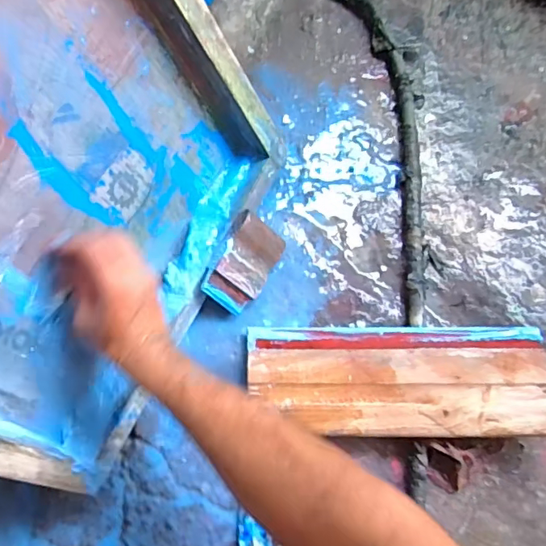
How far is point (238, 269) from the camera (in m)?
0.578
